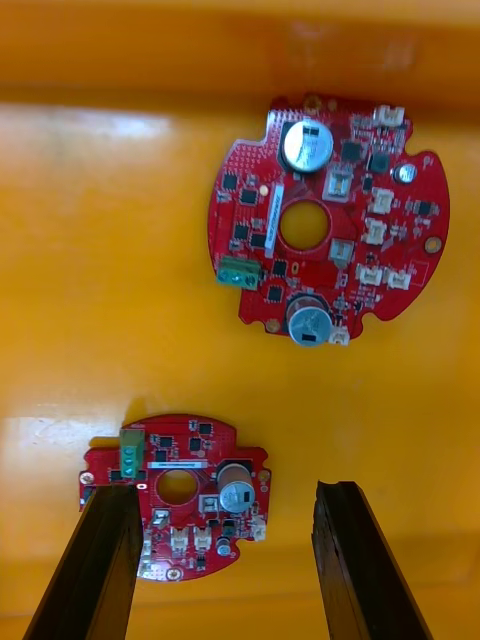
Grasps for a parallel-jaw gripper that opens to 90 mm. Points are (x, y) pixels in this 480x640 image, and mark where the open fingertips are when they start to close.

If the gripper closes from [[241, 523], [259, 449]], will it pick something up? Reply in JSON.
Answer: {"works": true}

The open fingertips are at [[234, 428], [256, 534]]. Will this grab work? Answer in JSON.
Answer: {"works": true}

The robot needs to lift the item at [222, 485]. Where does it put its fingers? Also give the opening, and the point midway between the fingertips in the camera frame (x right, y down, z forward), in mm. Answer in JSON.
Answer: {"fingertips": [[195, 481], [277, 489]], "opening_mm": 39, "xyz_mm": [3, 83, 185]}

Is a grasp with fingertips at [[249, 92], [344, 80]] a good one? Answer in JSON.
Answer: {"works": false, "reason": "misses"}

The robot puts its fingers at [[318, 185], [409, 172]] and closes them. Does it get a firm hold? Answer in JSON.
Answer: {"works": false, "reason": "slips"}

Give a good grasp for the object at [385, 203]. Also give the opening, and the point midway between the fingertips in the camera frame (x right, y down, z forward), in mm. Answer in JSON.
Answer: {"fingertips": [[337, 212], [414, 219]], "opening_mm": 29, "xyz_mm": [54, -35, 146]}

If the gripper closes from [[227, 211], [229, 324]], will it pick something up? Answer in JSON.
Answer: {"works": true}

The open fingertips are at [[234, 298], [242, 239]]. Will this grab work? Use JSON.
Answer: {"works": true}

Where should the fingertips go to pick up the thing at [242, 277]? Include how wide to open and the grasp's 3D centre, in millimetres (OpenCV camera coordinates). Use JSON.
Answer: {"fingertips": [[235, 307], [244, 229]], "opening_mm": 31, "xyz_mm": [4, -16, 154]}

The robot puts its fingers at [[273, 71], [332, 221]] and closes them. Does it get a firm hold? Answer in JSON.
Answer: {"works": false, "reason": "blocked"}

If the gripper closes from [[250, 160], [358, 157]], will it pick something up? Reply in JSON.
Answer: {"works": true}

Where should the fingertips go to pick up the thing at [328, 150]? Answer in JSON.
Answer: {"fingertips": [[259, 145], [348, 160]]}

